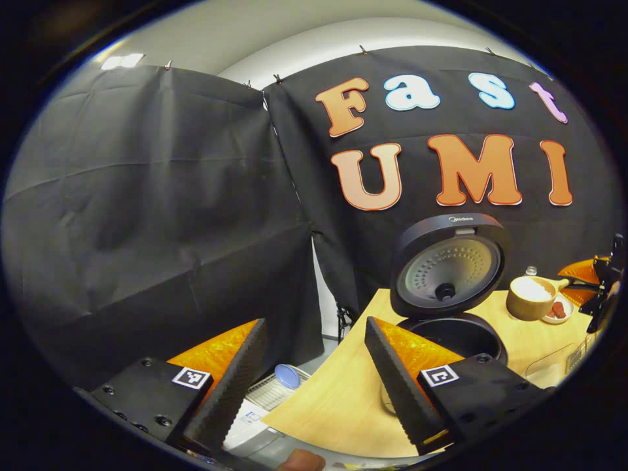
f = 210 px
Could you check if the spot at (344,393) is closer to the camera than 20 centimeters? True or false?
false
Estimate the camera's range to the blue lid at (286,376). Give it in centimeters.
approximately 101 centimeters
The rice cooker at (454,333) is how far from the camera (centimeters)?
approximately 33 centimeters
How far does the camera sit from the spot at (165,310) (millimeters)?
approximately 432 millimeters
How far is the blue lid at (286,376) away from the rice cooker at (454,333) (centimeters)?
approximately 112 centimeters
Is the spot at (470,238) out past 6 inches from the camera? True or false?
true
